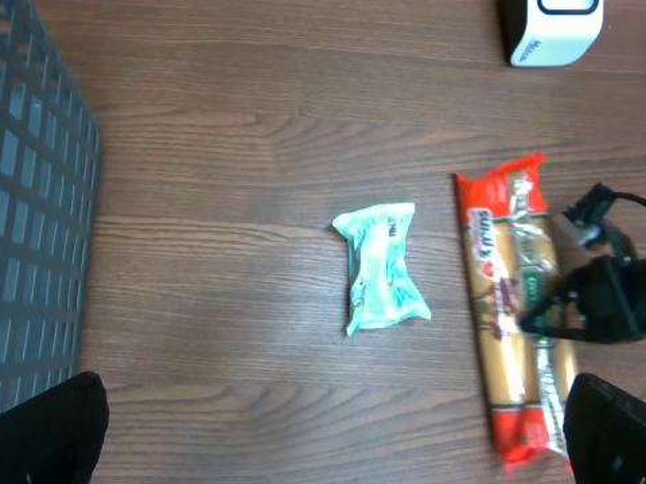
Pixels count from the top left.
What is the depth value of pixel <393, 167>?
48.1 cm.
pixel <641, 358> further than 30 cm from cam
Yes.
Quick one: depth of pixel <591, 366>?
44.9 cm.
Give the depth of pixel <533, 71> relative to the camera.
52.1 cm.
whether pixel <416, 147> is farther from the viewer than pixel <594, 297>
Yes.
